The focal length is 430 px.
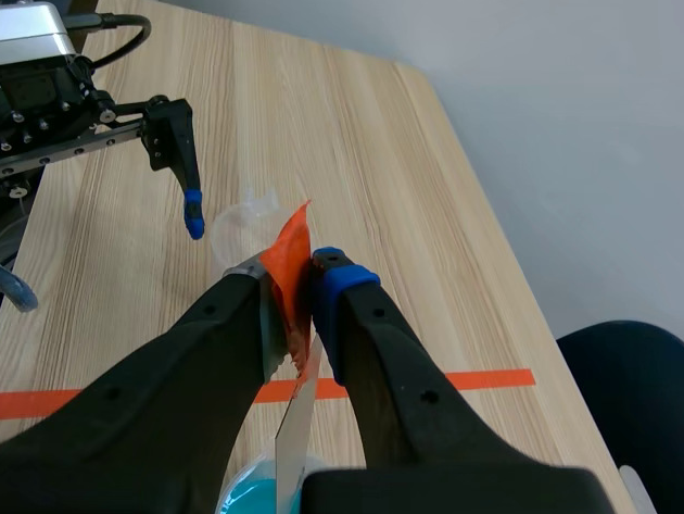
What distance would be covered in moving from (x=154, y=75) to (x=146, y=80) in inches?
0.73

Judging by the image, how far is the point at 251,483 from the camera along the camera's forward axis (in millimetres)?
323

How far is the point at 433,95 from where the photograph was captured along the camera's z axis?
0.82 metres

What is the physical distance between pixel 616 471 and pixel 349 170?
0.49 metres

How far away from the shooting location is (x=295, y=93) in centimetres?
67.2

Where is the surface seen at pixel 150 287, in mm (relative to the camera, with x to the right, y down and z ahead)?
(-184, 29, 409)

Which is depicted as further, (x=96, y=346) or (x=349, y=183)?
(x=349, y=183)

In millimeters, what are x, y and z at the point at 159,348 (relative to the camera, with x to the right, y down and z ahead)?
(-32, 16, 74)

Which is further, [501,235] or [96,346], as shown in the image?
[501,235]

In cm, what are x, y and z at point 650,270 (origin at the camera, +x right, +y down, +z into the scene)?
(66.6, 2.8, 89.6)

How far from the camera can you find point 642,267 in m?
0.90

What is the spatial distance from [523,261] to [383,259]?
2.099 feet

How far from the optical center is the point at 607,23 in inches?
26.88

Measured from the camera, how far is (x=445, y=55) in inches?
32.52

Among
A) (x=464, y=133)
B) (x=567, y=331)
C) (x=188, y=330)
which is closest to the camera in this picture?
(x=188, y=330)

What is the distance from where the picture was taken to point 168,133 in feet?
0.93

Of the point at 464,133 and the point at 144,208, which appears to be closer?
the point at 144,208

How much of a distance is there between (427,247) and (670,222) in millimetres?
591

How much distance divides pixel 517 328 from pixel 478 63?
0.54 meters

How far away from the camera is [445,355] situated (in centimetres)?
47.5

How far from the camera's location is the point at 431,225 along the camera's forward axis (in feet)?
1.96

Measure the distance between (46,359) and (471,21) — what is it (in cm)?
82.4

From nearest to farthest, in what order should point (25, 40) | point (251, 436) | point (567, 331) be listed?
point (25, 40), point (251, 436), point (567, 331)
